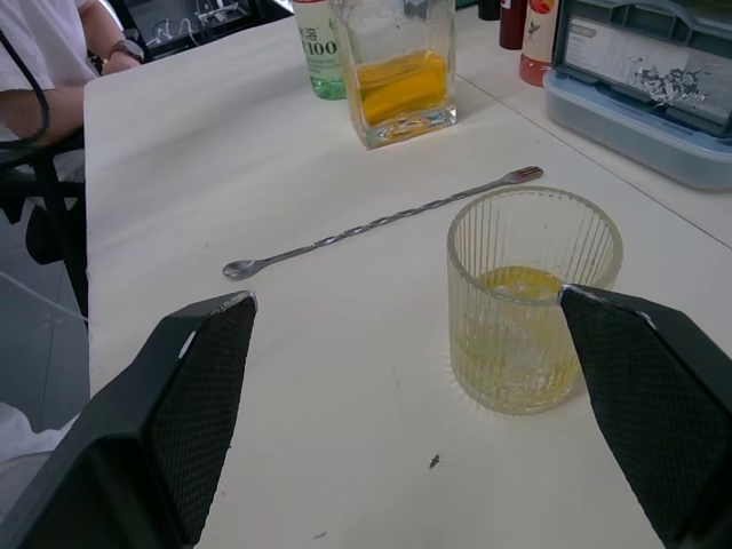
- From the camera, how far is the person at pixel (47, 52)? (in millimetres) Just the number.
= 827
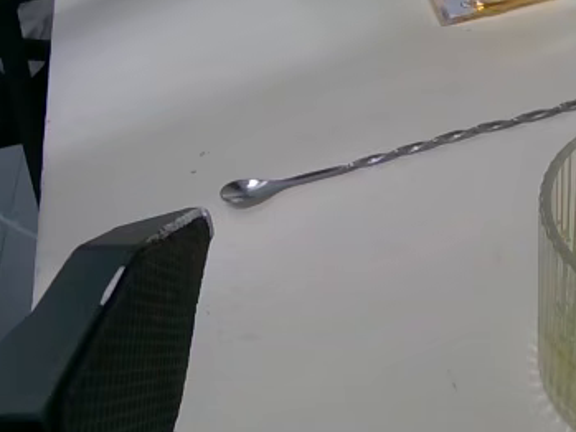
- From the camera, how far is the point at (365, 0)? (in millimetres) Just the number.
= 417
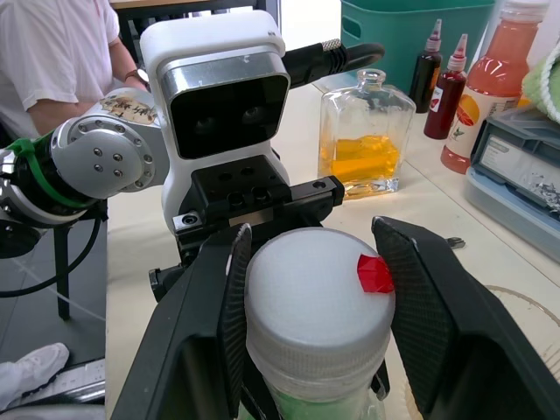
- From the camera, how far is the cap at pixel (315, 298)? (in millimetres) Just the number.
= 78
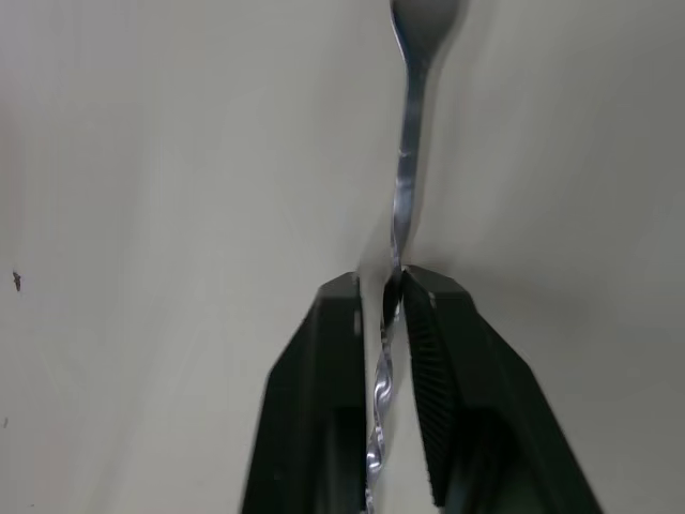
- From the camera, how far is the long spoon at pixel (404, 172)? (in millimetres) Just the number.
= 98
